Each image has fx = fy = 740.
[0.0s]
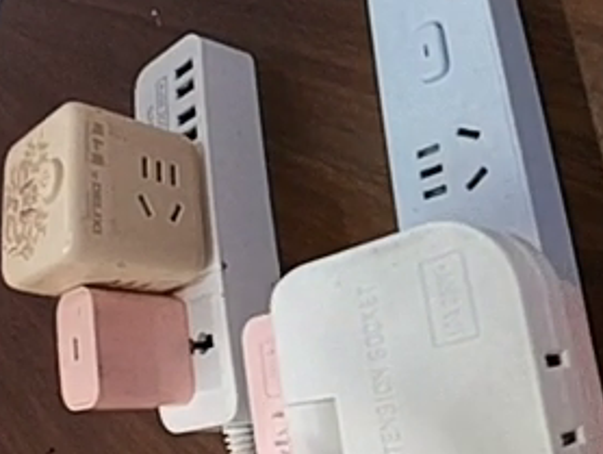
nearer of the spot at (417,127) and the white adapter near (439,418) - The white adapter near (439,418).
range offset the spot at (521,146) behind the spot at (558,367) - 8.3 centimeters.
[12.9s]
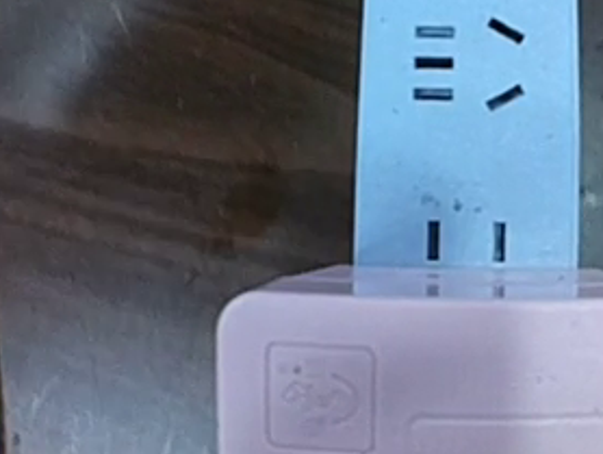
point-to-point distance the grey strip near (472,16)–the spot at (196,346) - 10.2 centimeters.
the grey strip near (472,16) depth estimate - 13.8 centimeters.
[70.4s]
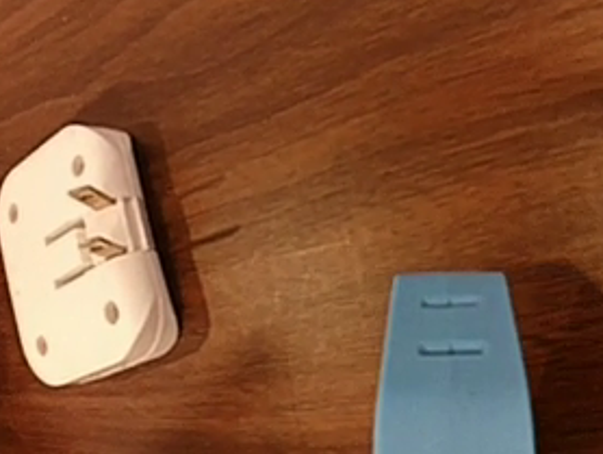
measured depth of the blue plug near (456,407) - 7.6 centimeters.
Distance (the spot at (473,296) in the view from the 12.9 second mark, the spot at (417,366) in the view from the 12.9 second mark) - 1.1 centimeters.
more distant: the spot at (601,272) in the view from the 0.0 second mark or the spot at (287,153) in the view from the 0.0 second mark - The spot at (287,153) in the view from the 0.0 second mark.
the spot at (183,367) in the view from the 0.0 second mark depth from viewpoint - 26.9 centimeters.
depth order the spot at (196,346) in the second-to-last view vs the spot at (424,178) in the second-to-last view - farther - The spot at (196,346) in the second-to-last view.
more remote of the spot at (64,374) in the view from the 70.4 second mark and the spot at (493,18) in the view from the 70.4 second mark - The spot at (64,374) in the view from the 70.4 second mark.
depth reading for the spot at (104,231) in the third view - 18.7 centimeters.
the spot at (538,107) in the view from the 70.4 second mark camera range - 13.4 centimeters.
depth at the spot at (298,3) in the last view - 16.9 centimeters.
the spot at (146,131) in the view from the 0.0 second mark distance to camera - 26.1 centimeters.
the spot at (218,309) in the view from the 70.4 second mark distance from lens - 18.4 centimeters.
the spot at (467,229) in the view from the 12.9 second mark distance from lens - 13.9 centimeters.
